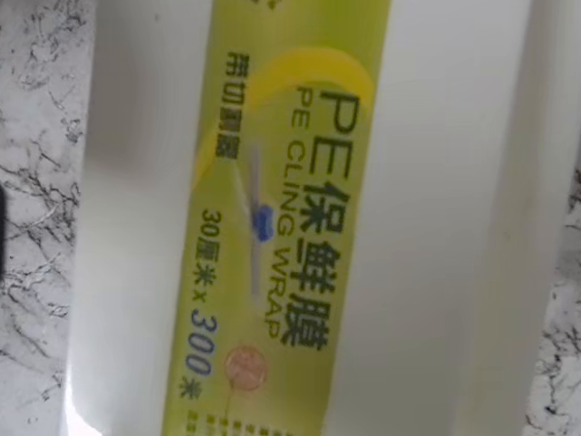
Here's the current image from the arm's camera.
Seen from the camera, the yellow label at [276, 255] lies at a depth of 10.2 centimeters.
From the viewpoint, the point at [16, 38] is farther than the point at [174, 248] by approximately 11.5 centimeters.
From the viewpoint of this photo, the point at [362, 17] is 9.9 centimeters away.
